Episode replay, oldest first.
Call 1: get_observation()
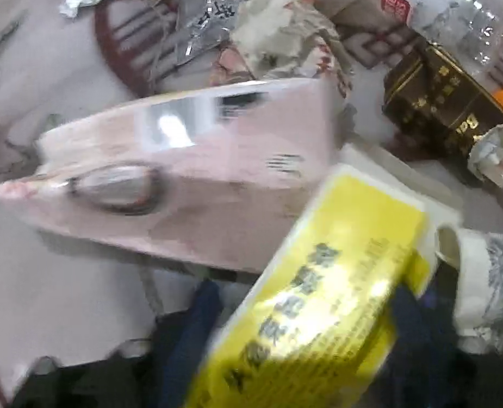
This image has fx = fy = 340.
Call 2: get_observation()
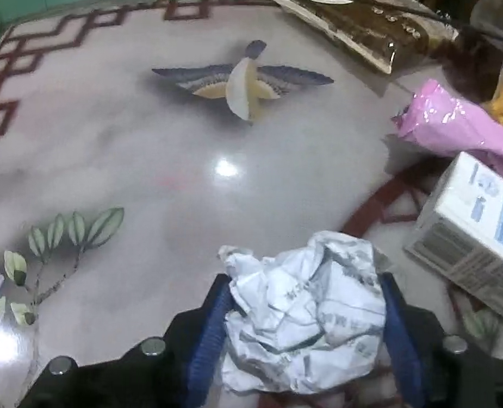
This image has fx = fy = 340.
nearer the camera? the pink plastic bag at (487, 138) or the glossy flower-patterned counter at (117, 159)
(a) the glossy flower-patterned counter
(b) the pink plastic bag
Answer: b
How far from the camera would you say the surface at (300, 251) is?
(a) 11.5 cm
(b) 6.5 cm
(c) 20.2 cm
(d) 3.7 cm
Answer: a
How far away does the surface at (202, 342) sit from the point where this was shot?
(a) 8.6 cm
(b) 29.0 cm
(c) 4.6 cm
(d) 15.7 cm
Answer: a
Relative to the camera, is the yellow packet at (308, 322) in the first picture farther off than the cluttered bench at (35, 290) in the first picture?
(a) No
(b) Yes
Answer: a
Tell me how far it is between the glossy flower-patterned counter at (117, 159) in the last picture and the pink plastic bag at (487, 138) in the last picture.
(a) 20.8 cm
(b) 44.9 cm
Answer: a
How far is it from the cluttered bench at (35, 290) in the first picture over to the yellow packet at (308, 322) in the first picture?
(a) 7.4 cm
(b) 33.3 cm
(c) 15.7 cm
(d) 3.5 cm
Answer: c
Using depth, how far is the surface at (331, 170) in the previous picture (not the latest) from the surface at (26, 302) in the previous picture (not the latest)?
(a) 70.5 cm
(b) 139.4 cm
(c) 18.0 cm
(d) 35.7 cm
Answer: c
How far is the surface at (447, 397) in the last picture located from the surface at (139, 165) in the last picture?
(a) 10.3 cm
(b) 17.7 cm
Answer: b
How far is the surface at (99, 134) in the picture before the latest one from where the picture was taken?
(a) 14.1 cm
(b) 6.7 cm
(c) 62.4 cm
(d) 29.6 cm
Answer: a
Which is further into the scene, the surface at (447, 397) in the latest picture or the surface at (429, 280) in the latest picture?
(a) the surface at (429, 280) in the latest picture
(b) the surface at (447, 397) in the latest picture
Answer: a
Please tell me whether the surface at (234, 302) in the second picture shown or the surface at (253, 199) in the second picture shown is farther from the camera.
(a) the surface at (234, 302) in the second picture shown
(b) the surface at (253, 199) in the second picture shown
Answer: b
